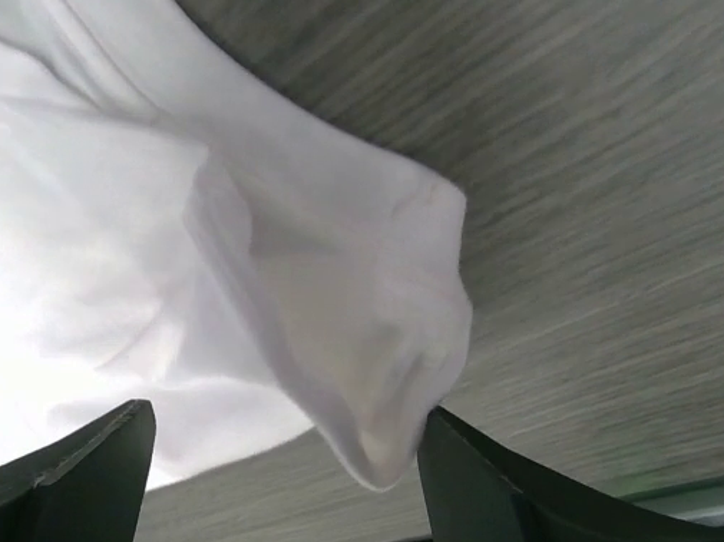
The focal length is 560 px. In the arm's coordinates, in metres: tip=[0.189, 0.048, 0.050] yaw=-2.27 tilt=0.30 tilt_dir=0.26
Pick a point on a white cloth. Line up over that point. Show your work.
White cloth: pixel (46, 215)
Where the gripper would land: (297, 368)
Error right in the image ≈ -0.085 m
Error up in the image ≈ 0.028 m
Image right, in the arm's axes = (cos(yaw), sin(yaw)) = (cos(-2.27), sin(-2.27)) = (-0.644, -0.765)
Image up, in the arm's axes = (-sin(yaw), cos(yaw)) = (0.765, -0.644)
Move = error right * image right + error up * image up = -0.085 * (-0.644, -0.765) + 0.028 * (0.765, -0.644) = (0.076, 0.047) m
New position = tip + move = (0.189, 0.048) + (0.076, 0.047) = (0.265, 0.095) m
Distance to move = sqrt(0.076^2 + 0.047^2) = 0.089 m
Already lined up (within 0.02 m)? 0.089 >= 0.02, so no
